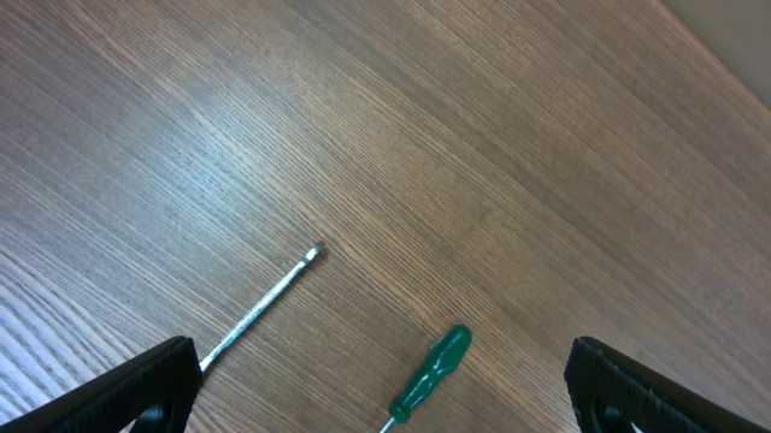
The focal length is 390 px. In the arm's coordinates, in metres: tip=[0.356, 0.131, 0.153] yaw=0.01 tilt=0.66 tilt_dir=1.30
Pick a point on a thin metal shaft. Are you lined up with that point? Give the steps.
Thin metal shaft: at (315, 253)
Spot straight below the gripper: (329, 312)
Error right in the picture ≈ -0.011 m
Error up in the picture ≈ 0.038 m
Picture right, in the arm's axes = (cos(yaw), sin(yaw)) = (cos(0.01), sin(0.01)) = (1.000, 0.010)
Picture up, in the arm's axes = (-sin(yaw), cos(yaw)) = (-0.010, 1.000)
Move = error right × picture right + error up × picture up = -0.011 × (1.000, 0.010) + 0.038 × (-0.010, 1.000) = (-0.011, 0.038) m
Target = tip + move = (0.356, 0.131) + (-0.011, 0.038) = (0.345, 0.169) m
Distance to move = √((-0.011)² + 0.038²) = 0.040 m
Lined up (within 0.02 m)? 0.040 ≥ 0.02, so no
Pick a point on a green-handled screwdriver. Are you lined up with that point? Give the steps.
Green-handled screwdriver: at (448, 349)
Spot straight below the gripper: (329, 312)
Error right in the picture ≈ 0.078 m
Error up in the picture ≈ -0.023 m
Picture right, in the arm's axes = (cos(yaw), sin(yaw)) = (cos(0.01), sin(0.01)) = (1.000, 0.010)
Picture up, in the arm's axes = (-sin(yaw), cos(yaw)) = (-0.010, 1.000)
Move = error right × picture right + error up × picture up = 0.078 × (1.000, 0.010) + (-0.023) × (-0.010, 1.000) = (0.078, -0.022) m
Target = tip + move = (0.356, 0.131) + (0.078, -0.022) = (0.434, 0.109) m
Distance to move = √(0.078² + (-0.022)²) = 0.081 m
Lined up (within 0.02 m)? 0.081 ≥ 0.02, so no
